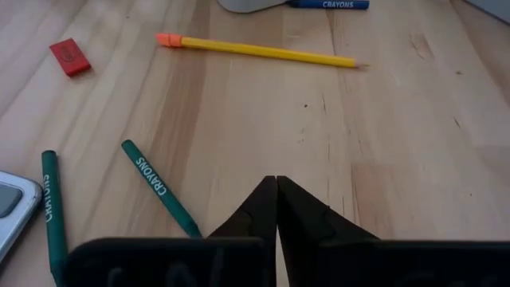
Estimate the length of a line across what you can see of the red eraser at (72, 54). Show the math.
Physical span: about 2.0 cm
Opposite edges: (59, 63), (80, 50)
Span in the image = sqrt((80 - 59)^2 + (63 - 50)^2) = 25 px
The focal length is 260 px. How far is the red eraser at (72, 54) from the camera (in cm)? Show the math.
Depth = focal length * physical span / span in the image = 260 * 2.0 / 25 = 20.8 cm
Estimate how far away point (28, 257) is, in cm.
14.2
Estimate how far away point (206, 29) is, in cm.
25.0
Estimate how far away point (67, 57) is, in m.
0.217
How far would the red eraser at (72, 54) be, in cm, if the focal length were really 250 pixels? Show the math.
Depth = focal length * physical span / span in the image = 250 * 2.0 / 25 = 20.0 cm
